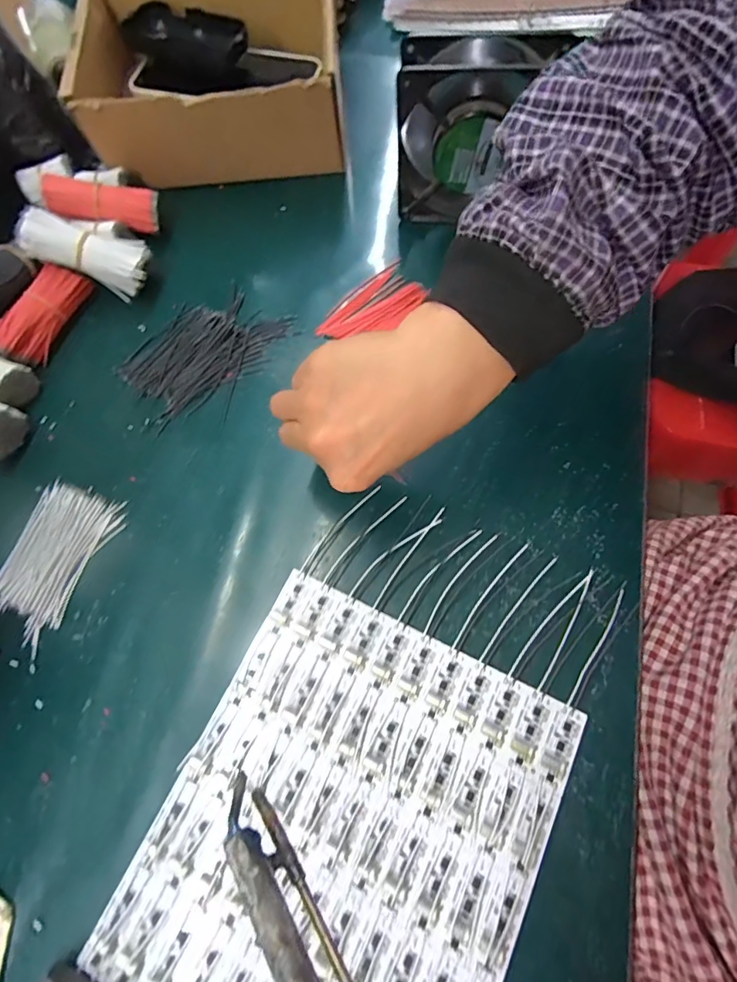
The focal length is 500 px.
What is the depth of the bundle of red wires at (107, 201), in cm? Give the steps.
Edges: (41, 195), (157, 213)
Real size ≈ 10.0 cm
Size in pixels = √((157 - 41)² + (213 - 195)²) = 117 px
Depth = focal length × real size / size in pixels = 500 × 10.0 / 117 = 42.7 cm
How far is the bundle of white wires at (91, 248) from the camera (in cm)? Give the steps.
Edges: (19, 217), (146, 276)
Real size ≈ 11.3 cm
Size in pixels = √((146 - 19)² + (276 - 217)²) = 140 px
Depth = focal length × real size / size in pixels = 500 × 11.3 / 140 = 40.4 cm
